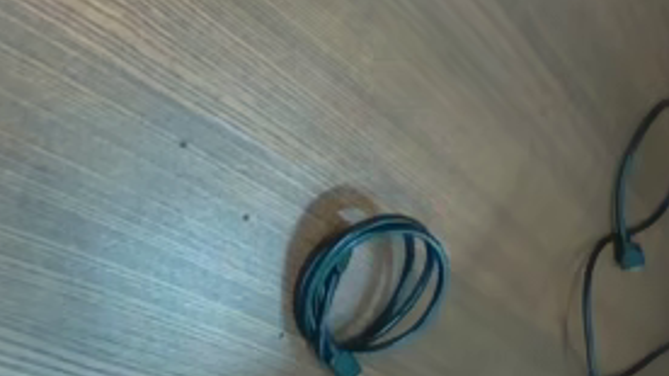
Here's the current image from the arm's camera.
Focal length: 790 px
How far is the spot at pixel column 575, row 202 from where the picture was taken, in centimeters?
64 cm
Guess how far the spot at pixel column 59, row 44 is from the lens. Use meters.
0.30 m
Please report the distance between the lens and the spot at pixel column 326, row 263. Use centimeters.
43 cm
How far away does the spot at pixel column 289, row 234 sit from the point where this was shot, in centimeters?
42 cm
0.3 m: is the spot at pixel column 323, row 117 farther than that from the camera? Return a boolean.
True
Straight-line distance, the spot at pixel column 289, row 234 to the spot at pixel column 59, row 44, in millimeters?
166 mm
